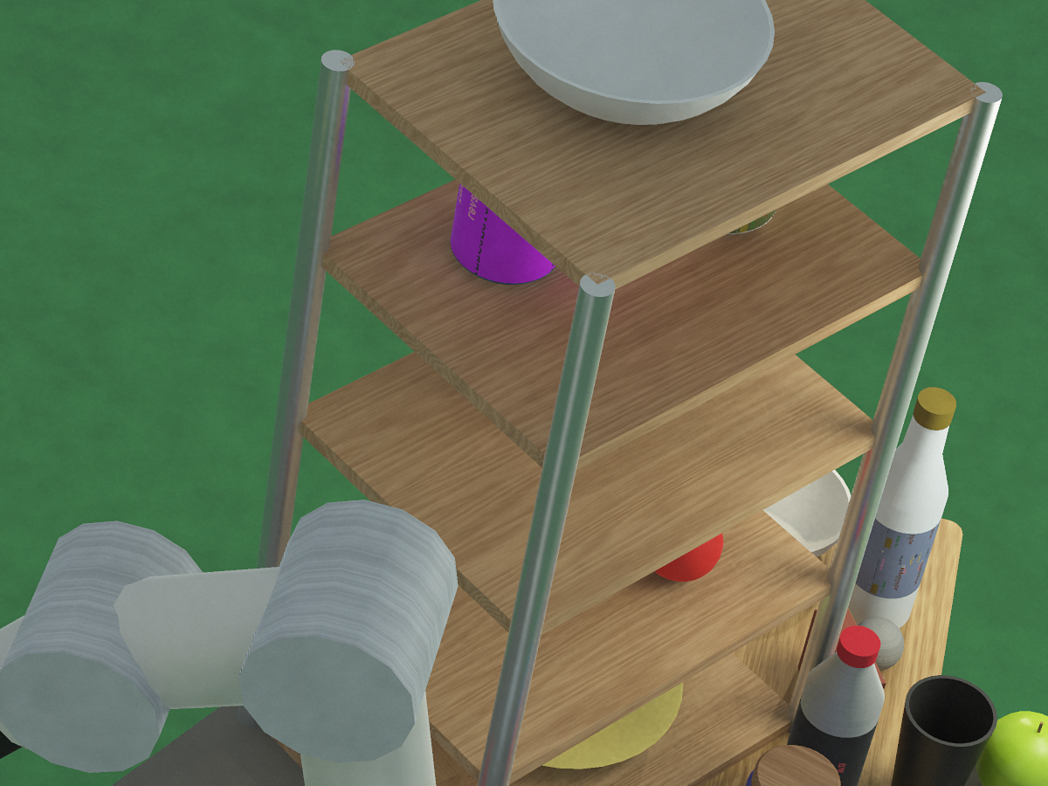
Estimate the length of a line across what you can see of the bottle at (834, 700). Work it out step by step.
True span ≈ 5.9 cm
Opposite edges: (802, 690), (879, 714)
Span in the image = √((879 - 802)² + (714 - 690)²) = 81 px
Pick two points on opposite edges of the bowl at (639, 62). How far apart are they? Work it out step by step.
True span ≈ 15.9 cm
Opposite edges: (517, 62), (764, 62)
Span in the image = 764 - 517 = 247 px
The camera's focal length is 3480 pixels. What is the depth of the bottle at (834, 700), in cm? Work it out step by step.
Depth = focal length · true span / span in the image = 3480 · 5.9 / 81 = 253.5 cm
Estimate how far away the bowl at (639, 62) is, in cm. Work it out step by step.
Depth = focal length · true span / span in the image = 3480 · 15.9 / 247 = 224.0 cm
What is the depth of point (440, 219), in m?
2.35
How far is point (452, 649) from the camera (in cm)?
248.9
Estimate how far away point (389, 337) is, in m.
4.08
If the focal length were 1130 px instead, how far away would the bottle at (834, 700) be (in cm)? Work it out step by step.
Depth = focal length · true span / span in the image = 1130 · 5.9 / 81 = 82.3 cm
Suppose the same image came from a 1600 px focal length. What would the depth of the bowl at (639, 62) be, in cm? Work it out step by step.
Depth = focal length · true span / span in the image = 1600 · 15.9 / 247 = 103.0 cm
